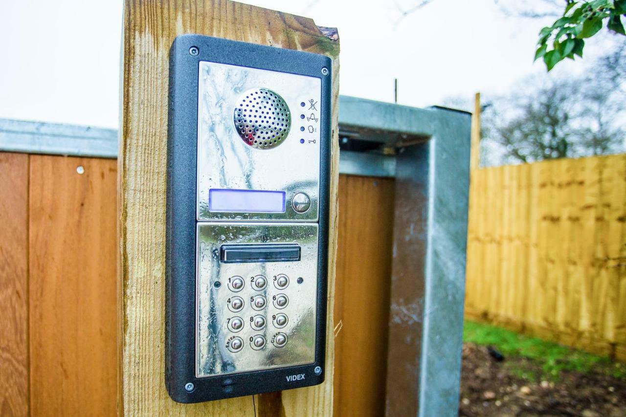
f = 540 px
**Question:** Tell me the actual length of the intercom unit seen at (245,217).
A. 39.8 centimetres B. 25.0 centimetres C. 63.3 centimetres
**Answer:** B.

**Question:** narrower than 3.6 centimetres, the metal keypad seen at (255,300)?
A. No B. Yes
**Answer:** A.

**Question:** Next, the distance between the stainless steel faceplate seen at (252,160) and the metal keypad seen at (255,300).
A. 14.9 centimetres B. 10.1 centimetres C. 22.1 centimetres D. 32.7 centimetres
**Answer:** B.

**Question:** How wide do my fingers need to spread to hold the black plastic intercom housing seen at (187,217)?
A. 5.1 centimetres B. 2.3 centimetres C. 11.2 centimetres D. 1.1 centimetres
**Answer:** C.

**Question:** Does the intercom unit seen at (245,217) surpass 6.4 centimetres in width?
A. No B. Yes
**Answer:** B.

**Question:** Roughly how far is the card reader slot seen at (259,253) from the intercom unit seen at (245,217) in the actual scene?
A. 1.6 centimetres B. 4.7 centimetres C. 0.9 centimetres D. 2.8 centimetres
**Answer:** D.

